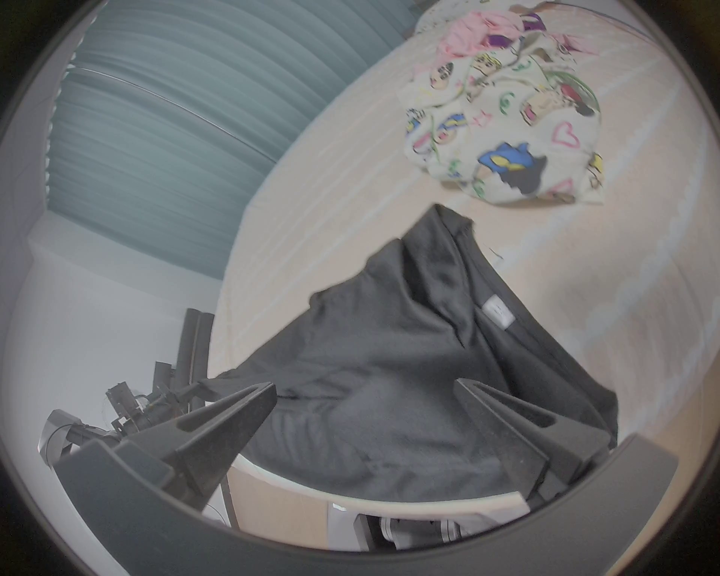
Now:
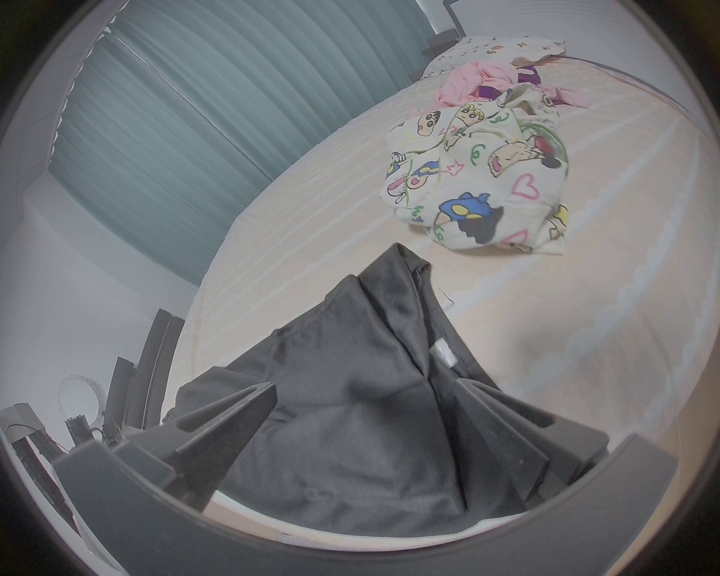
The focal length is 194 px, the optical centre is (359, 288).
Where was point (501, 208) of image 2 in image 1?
[544, 157]
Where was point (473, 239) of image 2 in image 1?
[517, 190]
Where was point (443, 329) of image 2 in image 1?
[494, 286]
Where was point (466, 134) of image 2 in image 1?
[489, 83]
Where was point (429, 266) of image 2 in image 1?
[471, 223]
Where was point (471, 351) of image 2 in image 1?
[526, 306]
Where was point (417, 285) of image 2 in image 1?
[460, 248]
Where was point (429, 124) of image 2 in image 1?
[442, 77]
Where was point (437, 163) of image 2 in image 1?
[462, 116]
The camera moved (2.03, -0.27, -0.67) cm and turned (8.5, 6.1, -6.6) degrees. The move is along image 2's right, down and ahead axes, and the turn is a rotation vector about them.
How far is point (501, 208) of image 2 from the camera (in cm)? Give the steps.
In image 1: (544, 157)
Lens distortion: too large to triangulate
Depth ~ 11.0 cm
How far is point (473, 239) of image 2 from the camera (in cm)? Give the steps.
In image 1: (517, 190)
Lens distortion: too large to triangulate
Depth ~ 13.2 cm
